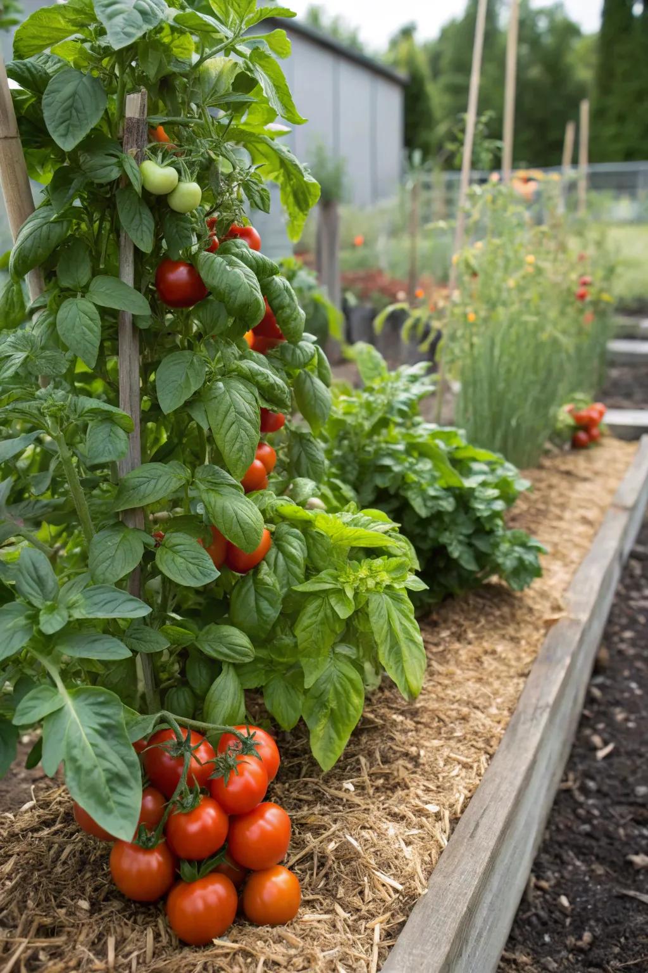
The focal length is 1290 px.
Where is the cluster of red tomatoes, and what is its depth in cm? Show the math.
Pixel: (208, 837)
Edges: (186, 730), (221, 934)
Span in the image = sqrt((221 - 186)**2 + (934 - 730)**2) = 207 px
Physical span ~ 17.6 cm
Distance from the camera = focal length * physical span / span in the image = 1290 * 17.6 / 207 = 109.7 cm
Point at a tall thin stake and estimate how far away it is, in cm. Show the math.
Pixel: (133, 370)
Edges: (128, 98), (152, 711)
Span in the image = sqrt((152 - 128)**2 + (711 - 98)**2) = 613 px
Physical span ~ 54.3 cm
Distance from the camera = focal length * physical span / span in the image = 1290 * 54.3 / 613 = 114.3 cm
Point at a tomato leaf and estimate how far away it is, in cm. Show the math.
Pixel: (333, 709)
Edges: (321, 769), (343, 656)
Span in the image = sqrt((343 - 321)**2 + (769 - 656)**2) = 115 px
Physical span ~ 10.8 cm
Distance from the camera = focal length * physical span / span in the image = 1290 * 10.8 / 115 = 121.1 cm
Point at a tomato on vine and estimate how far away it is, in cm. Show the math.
Pixel: (173, 760)
Edges: (143, 762), (214, 758)
Span in the image = sqrt((214 - 143)**2 + (762 - 758)**2) = 71 px
Physical span ~ 6.1 cm
Distance from the camera = focal length * physical span / span in the image = 1290 * 6.1 / 71 = 110.8 cm
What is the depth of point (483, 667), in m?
1.59
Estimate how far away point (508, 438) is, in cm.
233.8
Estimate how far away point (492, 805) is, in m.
1.28
